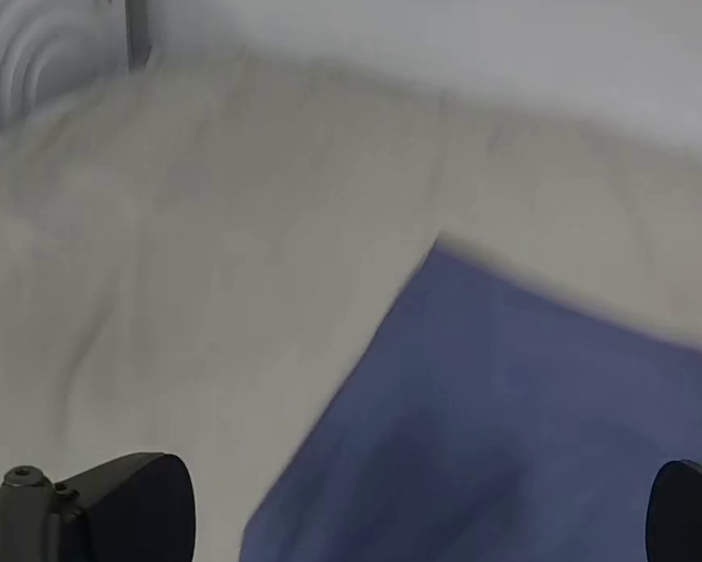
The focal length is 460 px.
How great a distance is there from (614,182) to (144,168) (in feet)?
2.403

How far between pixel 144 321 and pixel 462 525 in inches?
12.25

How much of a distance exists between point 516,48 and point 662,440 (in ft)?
3.100

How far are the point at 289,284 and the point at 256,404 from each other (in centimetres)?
13.6

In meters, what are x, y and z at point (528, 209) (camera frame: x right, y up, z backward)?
(0.233, 0.093, -0.565)

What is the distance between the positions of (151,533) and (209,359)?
0.981ft

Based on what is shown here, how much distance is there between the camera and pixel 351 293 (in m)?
0.433

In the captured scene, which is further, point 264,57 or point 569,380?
point 264,57

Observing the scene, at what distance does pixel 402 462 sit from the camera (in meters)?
0.309

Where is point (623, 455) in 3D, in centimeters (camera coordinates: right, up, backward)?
(20.7, -14.3, -30.0)

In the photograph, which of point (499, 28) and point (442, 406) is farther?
point (499, 28)

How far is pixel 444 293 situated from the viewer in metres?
0.436

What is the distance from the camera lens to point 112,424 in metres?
0.315

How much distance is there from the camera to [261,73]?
947mm

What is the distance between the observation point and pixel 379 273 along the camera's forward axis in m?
0.456

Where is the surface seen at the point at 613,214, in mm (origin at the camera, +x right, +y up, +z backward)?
(372, 92, -573)

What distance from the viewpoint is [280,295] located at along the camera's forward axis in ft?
1.410

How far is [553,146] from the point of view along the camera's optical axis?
757 mm

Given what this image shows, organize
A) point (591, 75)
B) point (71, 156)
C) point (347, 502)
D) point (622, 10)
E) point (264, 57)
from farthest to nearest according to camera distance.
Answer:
point (264, 57)
point (591, 75)
point (622, 10)
point (71, 156)
point (347, 502)

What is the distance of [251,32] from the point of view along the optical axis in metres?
1.136

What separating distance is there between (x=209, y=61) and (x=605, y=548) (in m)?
1.169

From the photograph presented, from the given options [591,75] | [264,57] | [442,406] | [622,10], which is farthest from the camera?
[264,57]

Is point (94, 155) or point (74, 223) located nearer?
point (74, 223)
